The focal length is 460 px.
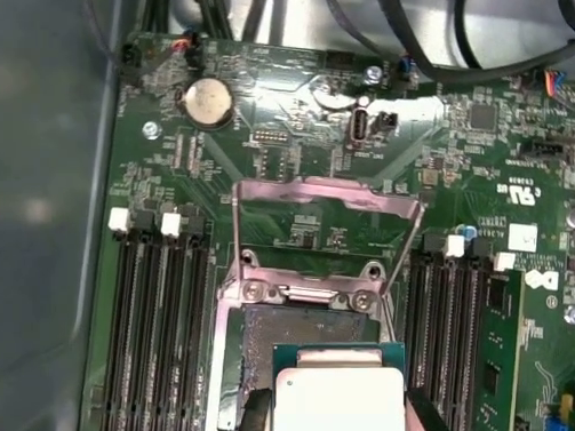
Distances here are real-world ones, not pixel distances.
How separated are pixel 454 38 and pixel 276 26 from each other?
8.8 centimetres

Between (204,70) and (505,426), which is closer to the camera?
(505,426)

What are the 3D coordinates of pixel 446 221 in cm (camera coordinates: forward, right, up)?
(20.1, 7.2, -0.3)

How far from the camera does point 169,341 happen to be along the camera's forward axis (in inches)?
7.71

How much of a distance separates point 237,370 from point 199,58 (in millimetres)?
136

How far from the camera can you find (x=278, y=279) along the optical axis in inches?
7.28

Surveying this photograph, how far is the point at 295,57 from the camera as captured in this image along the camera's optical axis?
205 millimetres

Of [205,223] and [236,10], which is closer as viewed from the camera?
[205,223]

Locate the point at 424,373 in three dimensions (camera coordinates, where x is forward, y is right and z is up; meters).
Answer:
(0.193, 0.060, -0.069)

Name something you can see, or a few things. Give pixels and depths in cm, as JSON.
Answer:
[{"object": "green motherboard", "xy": [293, 110], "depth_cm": 20.3}, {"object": "socket", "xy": [293, 328], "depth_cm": 19.4}, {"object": "cpu", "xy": [337, 420], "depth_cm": 14.6}]

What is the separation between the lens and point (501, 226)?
0.200 meters

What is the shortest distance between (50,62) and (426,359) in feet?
0.604

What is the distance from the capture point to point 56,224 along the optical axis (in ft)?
0.551

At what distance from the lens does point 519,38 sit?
0.219 m

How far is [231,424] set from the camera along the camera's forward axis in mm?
194

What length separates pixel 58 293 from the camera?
0.569 feet

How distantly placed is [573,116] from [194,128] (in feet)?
0.571

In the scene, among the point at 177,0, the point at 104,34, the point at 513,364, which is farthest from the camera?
the point at 177,0
